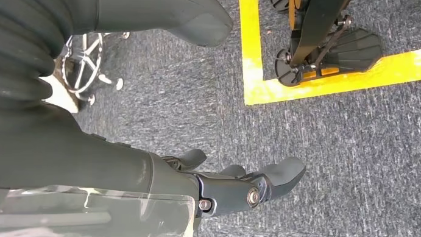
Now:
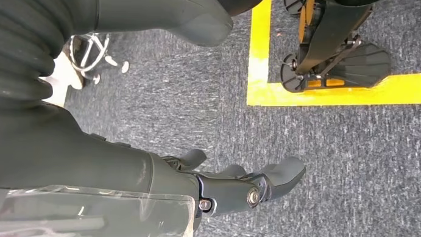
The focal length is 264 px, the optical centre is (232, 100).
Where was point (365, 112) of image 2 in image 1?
[363, 96]
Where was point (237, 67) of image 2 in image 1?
[231, 70]
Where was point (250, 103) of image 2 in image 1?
[249, 102]
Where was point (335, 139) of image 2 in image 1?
[337, 127]
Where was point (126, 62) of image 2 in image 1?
[120, 79]
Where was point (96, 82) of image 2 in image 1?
[91, 103]
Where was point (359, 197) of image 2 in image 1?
[368, 181]
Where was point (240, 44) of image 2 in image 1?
[232, 47]
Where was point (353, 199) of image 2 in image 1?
[363, 184]
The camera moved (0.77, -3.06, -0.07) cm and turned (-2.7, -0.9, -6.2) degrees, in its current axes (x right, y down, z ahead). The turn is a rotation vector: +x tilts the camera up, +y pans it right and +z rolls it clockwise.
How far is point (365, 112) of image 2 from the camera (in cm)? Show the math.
Match in image 1: (363, 96)
Lens distortion: small
Without the rotation = (363, 96) rotated by (2.7, 0.9, 6.2) degrees = (369, 98)
Parallax in y = 98 − 112 = -14 px
Pixels from centre = 98 − 100 = -2 px
Depth = (focal length × move down − pixels from centre × move ahead) / parallax = (264 × (-3.06) − (-2) × (-0.07)) / (-14) = (-807.84 − 0.14) / (-14) = -807.98 / (-14) = 57.7 cm
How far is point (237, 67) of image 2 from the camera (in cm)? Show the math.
Match in image 1: (231, 70)
Lens distortion: small
Without the rotation = (231, 70) rotated by (2.7, 0.9, 6.2) degrees = (239, 58)
Parallax in y = 58 − 67 = -9 px, too small to triangulate
Depth by eye ≈ 80.7 cm
